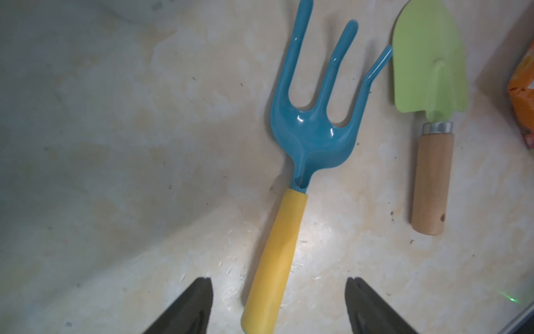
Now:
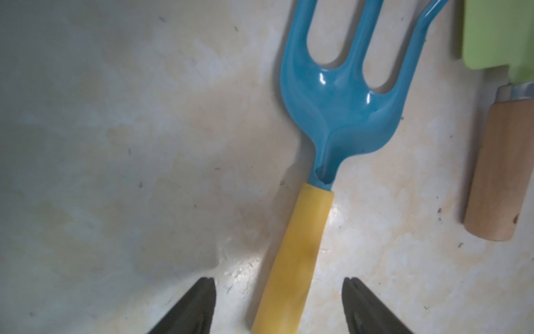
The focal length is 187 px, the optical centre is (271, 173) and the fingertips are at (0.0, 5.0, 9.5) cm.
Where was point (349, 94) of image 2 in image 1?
[318, 127]
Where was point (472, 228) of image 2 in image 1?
[416, 226]
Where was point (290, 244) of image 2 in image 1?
[276, 235]
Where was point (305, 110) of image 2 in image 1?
[287, 138]
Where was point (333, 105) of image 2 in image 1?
[307, 134]
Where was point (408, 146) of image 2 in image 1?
[364, 164]
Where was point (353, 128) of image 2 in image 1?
[321, 150]
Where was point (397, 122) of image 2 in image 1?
[352, 146]
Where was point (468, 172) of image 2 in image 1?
[411, 184]
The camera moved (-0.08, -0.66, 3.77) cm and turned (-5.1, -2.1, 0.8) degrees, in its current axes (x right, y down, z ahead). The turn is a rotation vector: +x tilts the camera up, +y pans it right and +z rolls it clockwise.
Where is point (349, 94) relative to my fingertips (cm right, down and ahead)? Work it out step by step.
In image 1: (318, 127)
Lens distortion: small
With the camera's turn undone = (318, 127) rotated by (5.1, 2.1, -0.8) degrees = (326, 108)
Disparity in x = 326 - 349 = -23 px
Pixels from centre = 326 - 271 = 55 px
Depth = (focal length * move right - pixels from centre * move ahead) / disparity = (187 * (-0.08) - 55 * 3.77) / (-23) = (-14.96 - 207.35) / (-23) = -222.31 / (-23) = 9.7 cm
Right of the camera ~ 4.0 cm
Down from the camera ~ -3.8 cm
Offset = (right, down, depth) - fingertips = (4.0, -3.8, 9.7) - (0.0, 5.0, 9.5) = (4.0, -8.8, 0.2) cm
Would closing now pinch that exact spot? no
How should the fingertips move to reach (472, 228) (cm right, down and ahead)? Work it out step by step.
In image 1: (416, 226)
Lens distortion: small
With the camera's turn undone = (416, 226) rotated by (5.1, 2.1, -0.8) degrees = (425, 208)
Disparity in x = 425 - 472 = -47 px
Pixels from centre = 425 - 271 = 154 px
Depth = (focal length * move right - pixels from centre * move ahead) / disparity = (187 * (-0.08) - 154 * 3.77) / (-47) = (-14.96 - 580.58) / (-47) = -595.54 / (-47) = 12.7 cm
Right of the camera ~ 13.7 cm
Down from the camera ~ 3.4 cm
Offset = (right, down, depth) - fingertips = (13.7, 3.4, 12.7) - (0.0, 5.0, 9.5) = (13.7, -1.6, 3.2) cm
Would closing now pinch that exact spot? no
